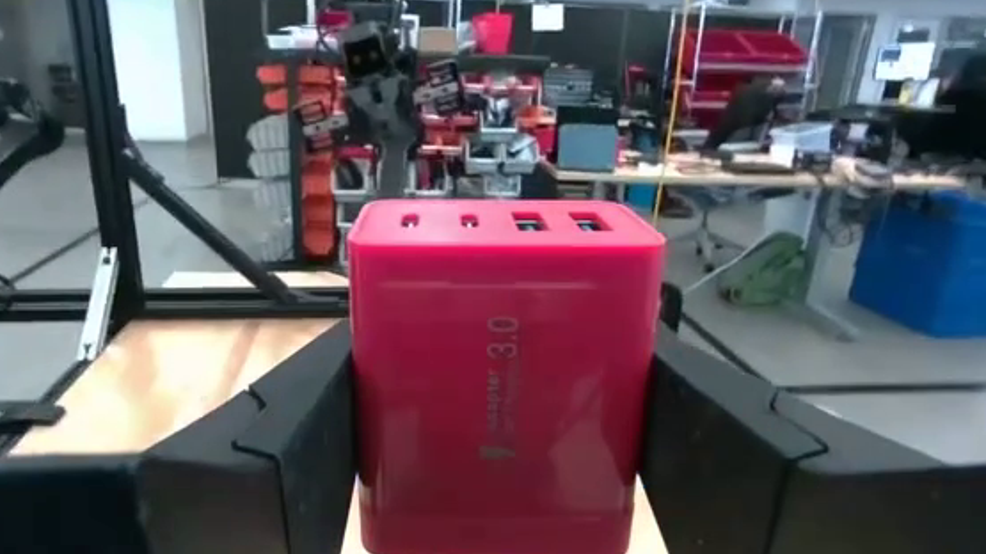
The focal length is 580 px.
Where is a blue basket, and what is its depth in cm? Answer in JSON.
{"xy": [924, 277], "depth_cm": 254.3}
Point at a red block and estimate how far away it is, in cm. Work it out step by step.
Position in the image: (507, 286)
Endpoints: (356, 379), (645, 379)
Size in pixels = 645 − 356 = 289 px
Real size ≈ 4.3 cm
Depth = focal length × real size ÷ size in pixels = 580 × 4.3 ÷ 289 = 8.6 cm
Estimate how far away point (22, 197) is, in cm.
395.3
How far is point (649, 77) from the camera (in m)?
3.619
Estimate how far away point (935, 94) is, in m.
3.480
